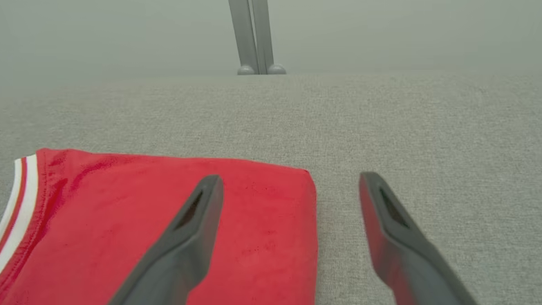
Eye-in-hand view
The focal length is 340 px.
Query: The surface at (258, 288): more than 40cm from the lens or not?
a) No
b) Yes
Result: a
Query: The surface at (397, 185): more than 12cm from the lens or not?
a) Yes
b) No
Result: a
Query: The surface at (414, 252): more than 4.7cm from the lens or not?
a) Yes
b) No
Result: a
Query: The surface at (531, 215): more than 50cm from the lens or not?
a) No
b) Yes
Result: a
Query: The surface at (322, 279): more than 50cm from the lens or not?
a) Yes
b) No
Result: b
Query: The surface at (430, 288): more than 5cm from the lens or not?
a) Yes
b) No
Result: a
